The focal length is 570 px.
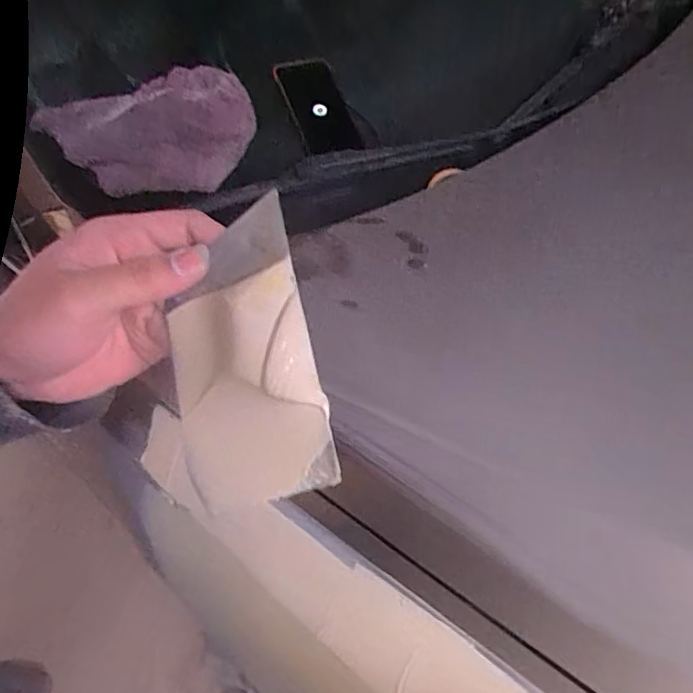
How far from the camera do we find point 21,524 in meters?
1.372

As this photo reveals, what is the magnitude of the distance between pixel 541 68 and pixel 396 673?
1.252 m

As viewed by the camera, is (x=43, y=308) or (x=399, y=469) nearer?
(x=43, y=308)

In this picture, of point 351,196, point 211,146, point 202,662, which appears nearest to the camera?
point 211,146

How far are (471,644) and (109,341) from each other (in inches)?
12.96

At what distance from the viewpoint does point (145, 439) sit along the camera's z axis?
0.578m

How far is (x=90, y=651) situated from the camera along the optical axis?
1258 millimetres

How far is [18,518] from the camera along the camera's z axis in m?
1.376

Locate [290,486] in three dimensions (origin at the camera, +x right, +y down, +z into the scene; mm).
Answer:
(-24, 60, 243)

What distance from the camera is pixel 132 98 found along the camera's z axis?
0.649 meters

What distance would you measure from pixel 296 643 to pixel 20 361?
327mm

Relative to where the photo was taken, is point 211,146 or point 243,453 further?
point 211,146

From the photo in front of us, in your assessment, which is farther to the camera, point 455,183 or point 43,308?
point 455,183

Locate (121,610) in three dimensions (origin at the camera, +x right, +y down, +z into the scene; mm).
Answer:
(-519, 608, 1311)

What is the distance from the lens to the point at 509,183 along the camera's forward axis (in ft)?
2.205

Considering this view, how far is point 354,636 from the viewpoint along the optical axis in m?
0.447

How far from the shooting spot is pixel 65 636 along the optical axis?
1.264m

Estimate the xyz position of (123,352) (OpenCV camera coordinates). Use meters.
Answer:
(-0.124, 0.003, 0.318)

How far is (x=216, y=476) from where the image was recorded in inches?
10.01

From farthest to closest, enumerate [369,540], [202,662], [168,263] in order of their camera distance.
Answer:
[202,662]
[369,540]
[168,263]

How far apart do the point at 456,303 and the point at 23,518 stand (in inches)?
50.69

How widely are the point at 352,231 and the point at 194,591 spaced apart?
40.7 cm

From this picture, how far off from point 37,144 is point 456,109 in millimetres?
1037
